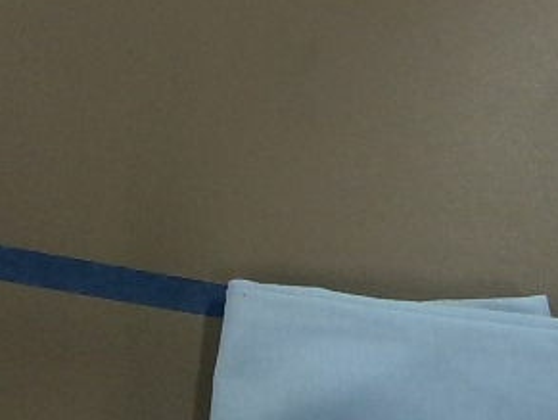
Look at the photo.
1. How far from the camera would you say pixel column 121, row 277 is? Roughly is fine.
27 centimetres
2. How far from the camera would you say pixel column 348, row 244 is? Roughly is fine.
28 centimetres
3. How far from the camera would you say pixel column 340, row 411 is? Roughly is fine.
26 centimetres
4. How far from the camera would you say pixel column 273, row 31 is? Roughly is fine.
30 centimetres
